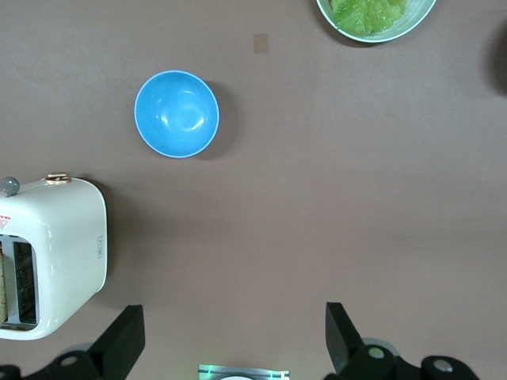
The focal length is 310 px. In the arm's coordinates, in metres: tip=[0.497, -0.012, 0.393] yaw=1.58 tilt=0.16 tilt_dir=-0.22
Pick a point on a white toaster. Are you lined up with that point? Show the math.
White toaster: pixel (53, 233)
Going straight down, the gripper lands at: (258, 173)
Error right in the image: about -0.285 m
Error up in the image: about -0.053 m
Image right, in the arm's axes = (cos(yaw), sin(yaw)) = (cos(1.58), sin(1.58)) = (-0.009, 1.000)
Image up, in the arm's axes = (-sin(yaw), cos(yaw)) = (-1.000, -0.009)
Move = error right * image right + error up * image up = -0.285 * (-0.009, 1.000) + (-0.053) * (-1.000, -0.009) = (0.056, -0.285) m
Goal = tip + move = (0.497, -0.012) + (0.056, -0.285) = (0.553, -0.297) m
Length of the move = sqrt(0.056^2 + (-0.285)^2) = 0.290 m
Lined up (within 0.02 m)? 0.290 >= 0.02, so no
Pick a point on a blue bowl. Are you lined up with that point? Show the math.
Blue bowl: pixel (177, 115)
Going straight down, the gripper lands at: (258, 173)
Error right in the image: about -0.138 m
Error up in the image: about 0.105 m
Image right, in the arm's axes = (cos(yaw), sin(yaw)) = (cos(1.58), sin(1.58)) = (-0.009, 1.000)
Image up, in the arm's axes = (-sin(yaw), cos(yaw)) = (-1.000, -0.009)
Move = error right * image right + error up * image up = -0.138 * (-0.009, 1.000) + 0.105 * (-1.000, -0.009) = (-0.104, -0.139) m
Goal = tip + move = (0.497, -0.012) + (-0.104, -0.139) = (0.393, -0.151) m
Length of the move = sqrt((-0.104)^2 + (-0.139)^2) = 0.174 m
Lined up (within 0.02 m)? 0.174 >= 0.02, so no
